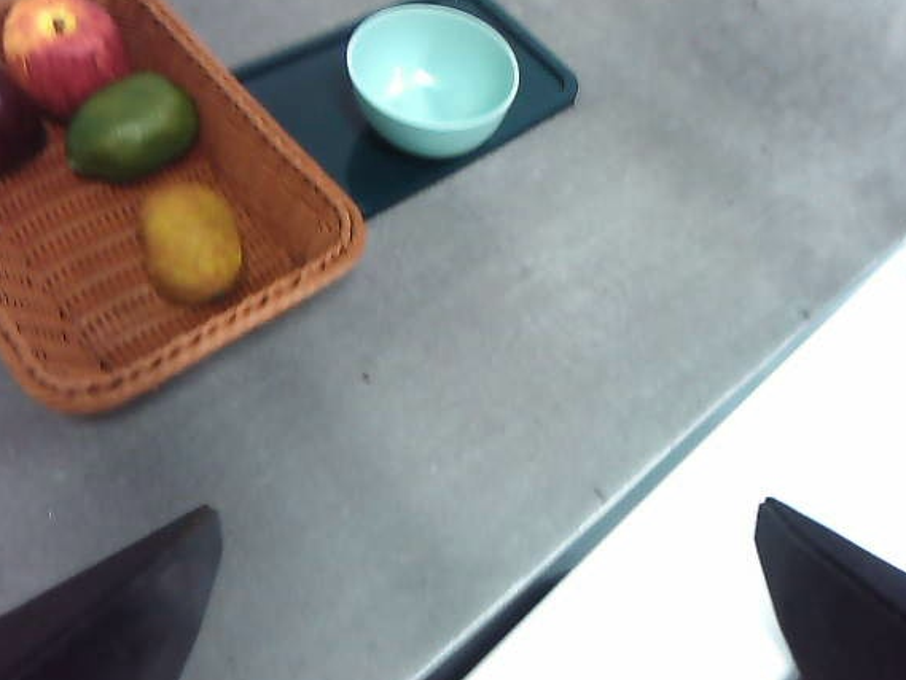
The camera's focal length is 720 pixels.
> Of two statements, 'the golden fruit is left of the centre' and 'the golden fruit is right of the centre', which is false, the first or the second? Answer in JSON.
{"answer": "the second"}
> Which thirds line could the basket at x=66, y=284 reach without crossing the centre of the frame: right or left? Answer in JSON.
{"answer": "left"}
